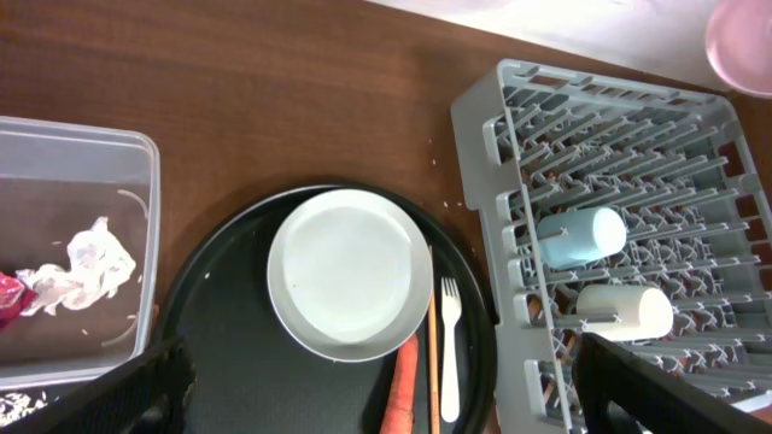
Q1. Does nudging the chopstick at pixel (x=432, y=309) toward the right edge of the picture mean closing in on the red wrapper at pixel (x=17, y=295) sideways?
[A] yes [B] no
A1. [B] no

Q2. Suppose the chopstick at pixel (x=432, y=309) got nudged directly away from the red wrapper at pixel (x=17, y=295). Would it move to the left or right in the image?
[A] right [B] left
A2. [A] right

